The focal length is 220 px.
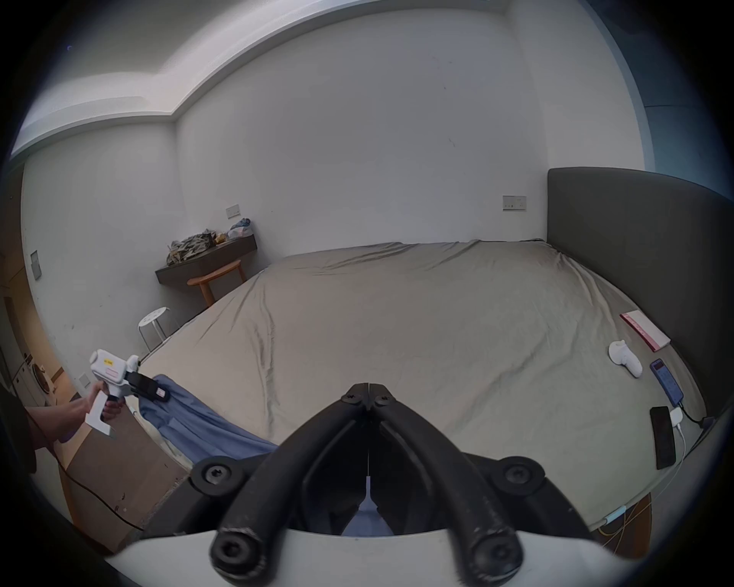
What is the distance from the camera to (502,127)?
91.6 centimetres

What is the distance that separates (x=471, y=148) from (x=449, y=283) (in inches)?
37.49

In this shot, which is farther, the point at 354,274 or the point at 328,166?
the point at 328,166

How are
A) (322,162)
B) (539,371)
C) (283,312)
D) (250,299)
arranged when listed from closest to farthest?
(539,371), (283,312), (250,299), (322,162)

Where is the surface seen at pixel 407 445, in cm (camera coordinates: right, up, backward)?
(1.4, -5.3, -6.3)

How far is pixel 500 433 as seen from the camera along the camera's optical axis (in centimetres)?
28.0

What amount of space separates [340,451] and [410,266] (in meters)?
1.02

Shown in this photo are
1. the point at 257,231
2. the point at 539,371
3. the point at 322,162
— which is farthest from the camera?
the point at 257,231

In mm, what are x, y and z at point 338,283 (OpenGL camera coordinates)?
(-129, 47, -990)

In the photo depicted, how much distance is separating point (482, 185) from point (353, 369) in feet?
4.33

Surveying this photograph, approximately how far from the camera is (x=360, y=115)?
43.35 inches

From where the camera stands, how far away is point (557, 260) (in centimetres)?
85.4

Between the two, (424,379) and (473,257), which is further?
(473,257)

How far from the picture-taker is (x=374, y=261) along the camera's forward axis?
1.20m

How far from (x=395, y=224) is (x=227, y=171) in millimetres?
1551

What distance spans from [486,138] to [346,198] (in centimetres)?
101.6

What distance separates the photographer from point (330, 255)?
1453 mm

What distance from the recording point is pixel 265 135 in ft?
4.16

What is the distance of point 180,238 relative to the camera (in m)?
1.75

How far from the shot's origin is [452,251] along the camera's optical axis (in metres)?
1.17

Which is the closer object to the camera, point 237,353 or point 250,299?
point 237,353

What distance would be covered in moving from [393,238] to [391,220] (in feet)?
0.40

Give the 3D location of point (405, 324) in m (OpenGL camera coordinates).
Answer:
(0.114, -0.089, -0.627)
